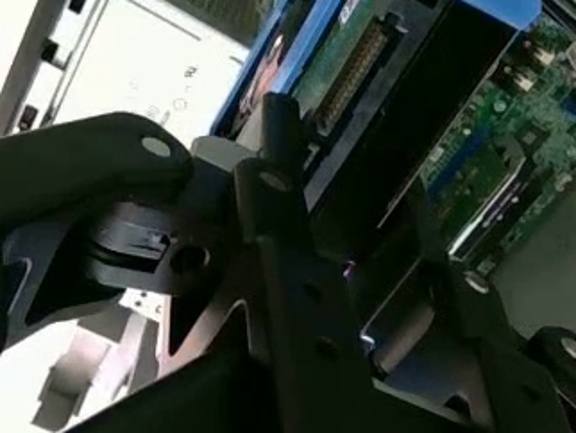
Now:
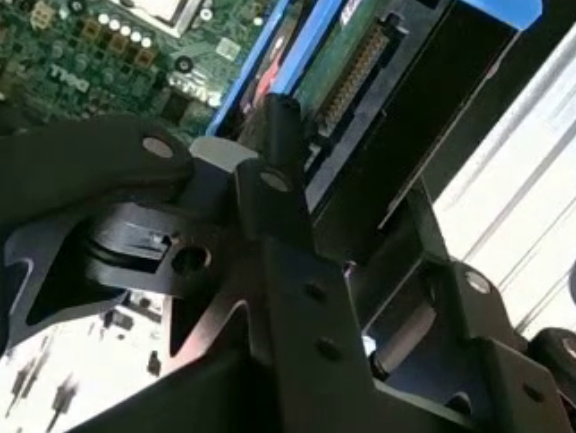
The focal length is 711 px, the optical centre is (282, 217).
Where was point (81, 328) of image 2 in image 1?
hidden
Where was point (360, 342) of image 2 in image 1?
on the gripper
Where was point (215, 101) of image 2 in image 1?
hidden
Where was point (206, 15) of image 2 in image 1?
hidden
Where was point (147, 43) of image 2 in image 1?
hidden
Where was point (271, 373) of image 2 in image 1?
on the gripper
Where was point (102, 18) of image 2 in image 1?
hidden
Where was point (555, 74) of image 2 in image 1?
out of view
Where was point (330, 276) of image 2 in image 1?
on the gripper
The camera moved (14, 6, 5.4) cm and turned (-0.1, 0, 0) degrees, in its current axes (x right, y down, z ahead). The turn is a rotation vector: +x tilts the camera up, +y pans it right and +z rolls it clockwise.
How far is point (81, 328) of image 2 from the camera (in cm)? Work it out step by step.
In image 1: hidden, so can't triangulate
Depth ~ 57.6 cm
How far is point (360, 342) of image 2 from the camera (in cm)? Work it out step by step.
In image 1: it moves with the camera, so can't triangulate
Depth ~ 8.7 cm
